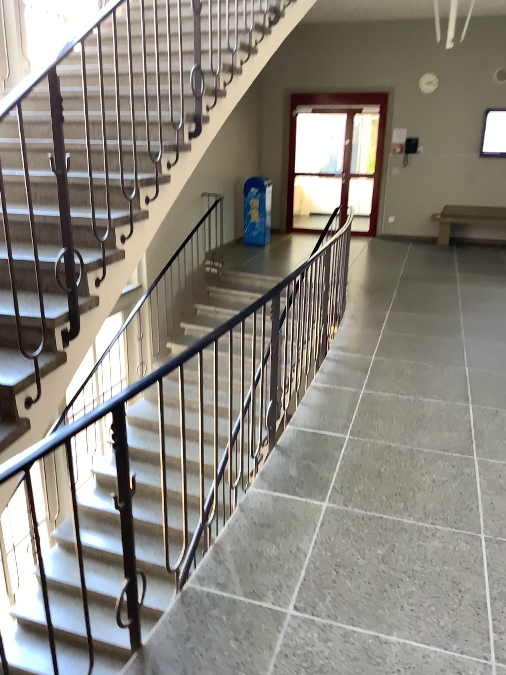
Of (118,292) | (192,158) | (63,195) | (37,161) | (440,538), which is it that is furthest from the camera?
(192,158)

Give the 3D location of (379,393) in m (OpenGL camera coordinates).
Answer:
(0.87, -0.43, -3.83)

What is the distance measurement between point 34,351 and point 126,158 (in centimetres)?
144

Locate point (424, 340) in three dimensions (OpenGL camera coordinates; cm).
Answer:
(150, -9, -489)

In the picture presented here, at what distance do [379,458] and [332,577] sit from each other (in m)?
0.95

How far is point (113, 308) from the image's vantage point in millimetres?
2721

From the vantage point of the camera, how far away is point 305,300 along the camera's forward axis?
3469mm

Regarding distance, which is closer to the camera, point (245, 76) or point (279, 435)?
point (279, 435)

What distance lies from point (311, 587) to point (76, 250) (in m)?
1.72

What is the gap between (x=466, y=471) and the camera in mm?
2887

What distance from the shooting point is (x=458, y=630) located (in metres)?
1.96

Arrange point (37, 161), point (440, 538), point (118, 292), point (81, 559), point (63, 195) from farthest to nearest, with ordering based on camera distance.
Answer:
point (37, 161) → point (118, 292) → point (440, 538) → point (63, 195) → point (81, 559)

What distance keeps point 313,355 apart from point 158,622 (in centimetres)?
211

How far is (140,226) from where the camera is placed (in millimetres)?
2939

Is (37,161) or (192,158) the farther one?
(192,158)

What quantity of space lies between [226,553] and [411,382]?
85.2 inches

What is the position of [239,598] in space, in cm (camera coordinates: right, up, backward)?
(-4, -99, -207)

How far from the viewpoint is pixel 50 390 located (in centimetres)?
225

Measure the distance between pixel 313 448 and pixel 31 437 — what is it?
156 cm

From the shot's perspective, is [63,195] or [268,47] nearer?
[63,195]

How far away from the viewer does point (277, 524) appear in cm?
249

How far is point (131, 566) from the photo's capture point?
5.97 ft

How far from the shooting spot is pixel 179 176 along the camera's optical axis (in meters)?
3.27
